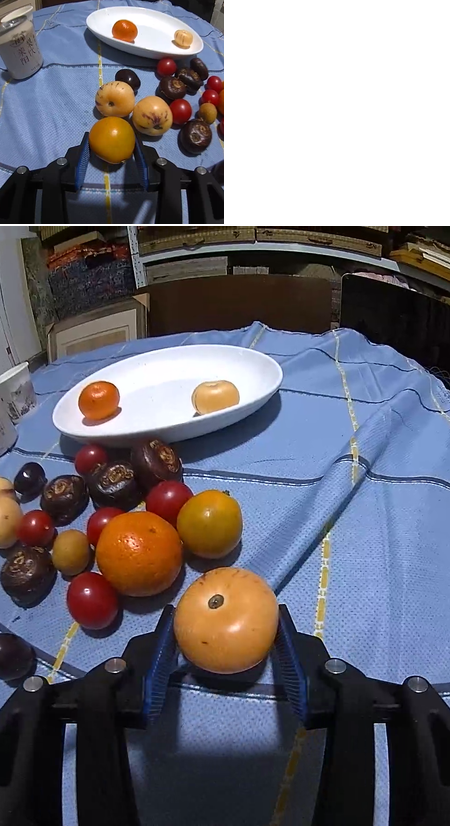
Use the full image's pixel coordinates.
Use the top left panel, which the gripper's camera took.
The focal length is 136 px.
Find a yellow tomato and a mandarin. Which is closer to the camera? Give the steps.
Yellow tomato: at (112, 140), depth ≈ 9.4 cm
Mandarin: at (125, 30), depth ≈ 20.1 cm
Depths: 9.4 < 20.1
Answer: yellow tomato
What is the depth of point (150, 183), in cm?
6.2
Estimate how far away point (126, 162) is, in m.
0.124
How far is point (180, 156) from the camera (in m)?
0.127
